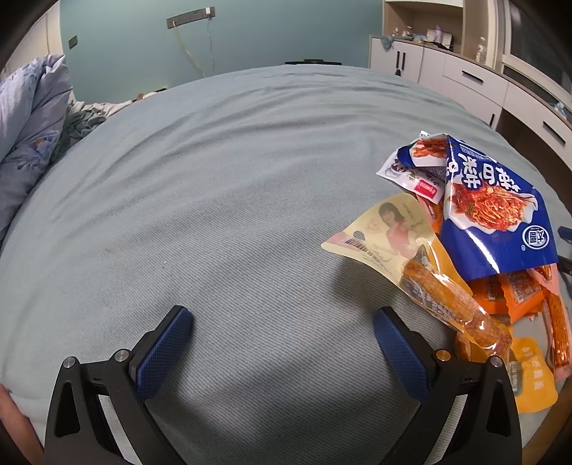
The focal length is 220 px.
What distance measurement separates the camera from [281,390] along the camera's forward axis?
0.254 feet

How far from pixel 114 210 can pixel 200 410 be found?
0.569ft

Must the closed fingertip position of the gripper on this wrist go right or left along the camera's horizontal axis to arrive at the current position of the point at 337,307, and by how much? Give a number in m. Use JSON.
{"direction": "right", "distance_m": 0.026}

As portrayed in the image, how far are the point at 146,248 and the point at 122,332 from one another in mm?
58

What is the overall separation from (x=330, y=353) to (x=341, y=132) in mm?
220

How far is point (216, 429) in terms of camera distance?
0.217 feet

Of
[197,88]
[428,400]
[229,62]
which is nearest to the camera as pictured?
[428,400]

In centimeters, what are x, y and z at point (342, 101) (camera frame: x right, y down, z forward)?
(9.4, -22.8, 29.0)

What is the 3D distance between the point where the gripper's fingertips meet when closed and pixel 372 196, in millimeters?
97

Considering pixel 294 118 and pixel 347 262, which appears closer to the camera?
pixel 347 262

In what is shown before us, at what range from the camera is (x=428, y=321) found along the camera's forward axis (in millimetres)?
95

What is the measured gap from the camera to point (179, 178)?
0.564 feet

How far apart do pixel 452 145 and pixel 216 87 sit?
50.7 centimetres

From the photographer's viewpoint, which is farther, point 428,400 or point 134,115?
point 134,115

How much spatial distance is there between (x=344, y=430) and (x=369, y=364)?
3.3 centimetres

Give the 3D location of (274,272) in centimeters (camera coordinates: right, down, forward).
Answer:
(-0.5, 1.4, 11.3)

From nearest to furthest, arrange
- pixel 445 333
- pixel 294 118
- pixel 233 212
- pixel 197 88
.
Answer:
1. pixel 445 333
2. pixel 233 212
3. pixel 294 118
4. pixel 197 88

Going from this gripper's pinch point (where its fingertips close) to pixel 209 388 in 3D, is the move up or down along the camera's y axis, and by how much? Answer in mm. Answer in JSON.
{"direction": "down", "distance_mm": 28}

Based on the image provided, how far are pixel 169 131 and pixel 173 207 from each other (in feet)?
0.57

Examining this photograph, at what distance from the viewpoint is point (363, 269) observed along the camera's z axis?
0.374ft

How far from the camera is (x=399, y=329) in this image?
7.7 cm

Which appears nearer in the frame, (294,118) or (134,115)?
(294,118)

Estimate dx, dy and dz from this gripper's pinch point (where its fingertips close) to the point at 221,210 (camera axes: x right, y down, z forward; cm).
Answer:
(-4.1, -5.8, 1.3)

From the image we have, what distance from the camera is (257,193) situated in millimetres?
153

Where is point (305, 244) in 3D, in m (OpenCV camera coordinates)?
(0.012, 0.000, 0.123)

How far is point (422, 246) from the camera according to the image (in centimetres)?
9.9

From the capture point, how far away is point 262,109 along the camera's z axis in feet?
0.87
